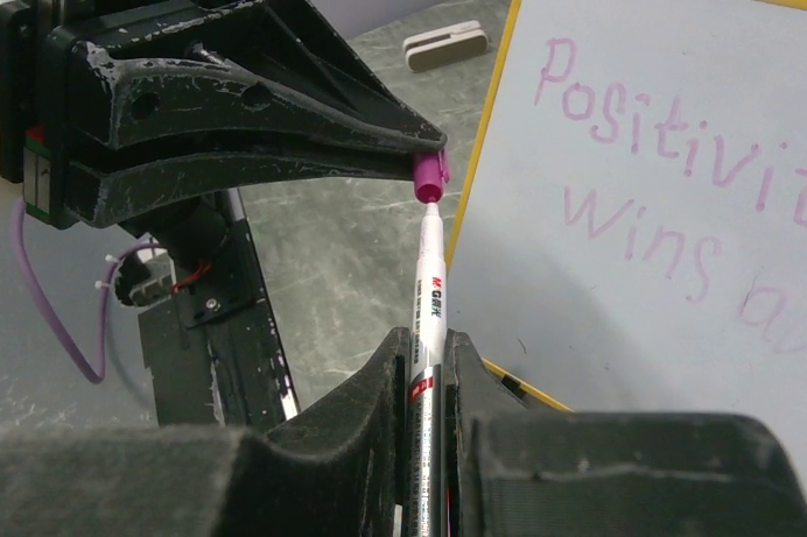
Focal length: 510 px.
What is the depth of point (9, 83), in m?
0.115
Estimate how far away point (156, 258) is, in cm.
53.1
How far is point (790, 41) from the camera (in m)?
0.241
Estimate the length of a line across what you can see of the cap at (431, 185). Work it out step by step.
Actual size ~ 2.0 cm
Edges: (428, 154), (434, 203)
Size in pixels = sqrt((434 - 428)**2 + (203 - 154)**2) = 49 px
